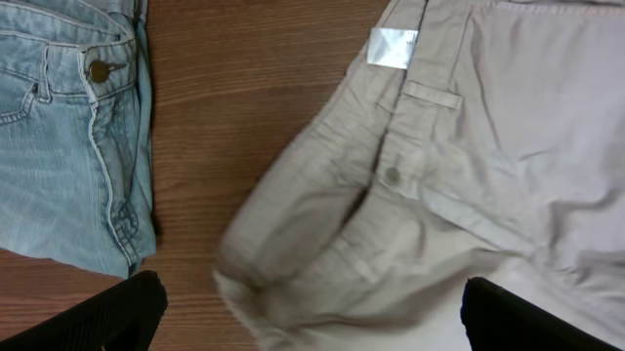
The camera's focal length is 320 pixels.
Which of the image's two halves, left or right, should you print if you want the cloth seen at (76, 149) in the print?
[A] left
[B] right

[A] left

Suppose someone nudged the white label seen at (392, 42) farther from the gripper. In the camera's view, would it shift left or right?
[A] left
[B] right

[B] right

